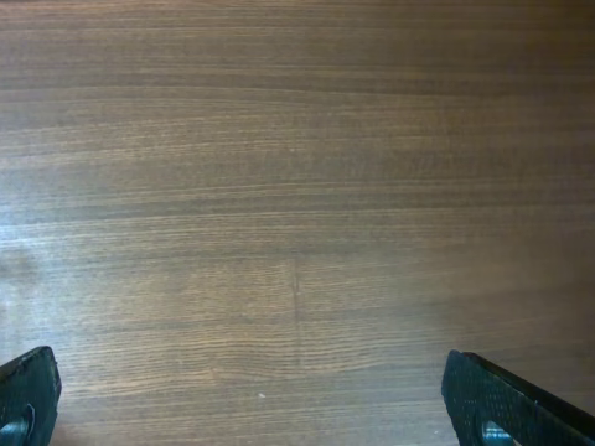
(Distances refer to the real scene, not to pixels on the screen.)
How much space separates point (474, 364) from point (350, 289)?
0.936 feet

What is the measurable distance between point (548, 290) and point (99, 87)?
0.472 m

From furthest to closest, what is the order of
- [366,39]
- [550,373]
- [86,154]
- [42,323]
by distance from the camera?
[366,39] → [550,373] → [86,154] → [42,323]

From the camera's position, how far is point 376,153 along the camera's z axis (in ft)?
1.320

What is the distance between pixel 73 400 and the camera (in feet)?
1.039

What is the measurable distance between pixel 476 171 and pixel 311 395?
0.267 meters

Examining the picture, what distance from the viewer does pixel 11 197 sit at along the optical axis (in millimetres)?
341

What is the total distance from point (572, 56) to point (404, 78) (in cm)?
19.4

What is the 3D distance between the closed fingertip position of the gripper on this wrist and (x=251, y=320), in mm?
265

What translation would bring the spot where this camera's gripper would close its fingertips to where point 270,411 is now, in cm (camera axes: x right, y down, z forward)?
(-1.4, 12.6, 24.5)

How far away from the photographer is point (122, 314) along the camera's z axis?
33.6 cm

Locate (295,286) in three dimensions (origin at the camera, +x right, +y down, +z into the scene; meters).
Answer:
(-0.002, 0.057, 0.364)

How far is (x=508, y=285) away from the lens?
0.395 m

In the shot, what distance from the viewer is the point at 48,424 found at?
86 mm

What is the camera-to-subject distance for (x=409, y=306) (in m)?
0.376

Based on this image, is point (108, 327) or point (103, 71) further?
point (103, 71)

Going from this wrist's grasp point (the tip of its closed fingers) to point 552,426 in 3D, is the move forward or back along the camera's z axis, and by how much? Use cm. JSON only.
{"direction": "back", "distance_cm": 2.8}

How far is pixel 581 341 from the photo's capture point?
1.293ft

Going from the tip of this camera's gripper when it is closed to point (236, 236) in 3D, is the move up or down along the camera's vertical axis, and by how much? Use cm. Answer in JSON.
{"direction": "up", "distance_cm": 2.3}

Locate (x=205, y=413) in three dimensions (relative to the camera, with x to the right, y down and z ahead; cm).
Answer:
(-7.8, 16.0, 33.1)

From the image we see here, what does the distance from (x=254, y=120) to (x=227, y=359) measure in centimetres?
22.4

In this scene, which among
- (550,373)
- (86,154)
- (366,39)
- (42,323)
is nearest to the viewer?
(42,323)

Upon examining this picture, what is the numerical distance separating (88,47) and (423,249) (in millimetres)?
381

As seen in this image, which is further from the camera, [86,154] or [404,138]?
[404,138]

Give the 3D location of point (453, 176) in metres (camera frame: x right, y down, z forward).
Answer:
(0.152, -0.046, 0.409)

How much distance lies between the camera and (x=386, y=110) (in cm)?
41.4

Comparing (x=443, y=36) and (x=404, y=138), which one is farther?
(x=443, y=36)
